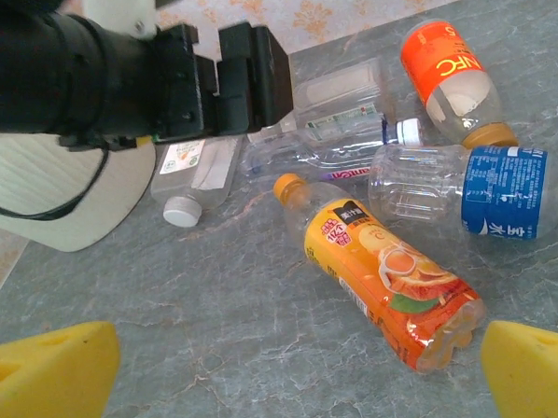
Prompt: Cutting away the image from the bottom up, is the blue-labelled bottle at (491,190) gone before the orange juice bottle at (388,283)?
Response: No.

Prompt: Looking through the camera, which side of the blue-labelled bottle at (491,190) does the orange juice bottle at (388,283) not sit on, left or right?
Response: Right.

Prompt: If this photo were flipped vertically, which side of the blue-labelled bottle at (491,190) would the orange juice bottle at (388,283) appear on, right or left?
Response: Left.

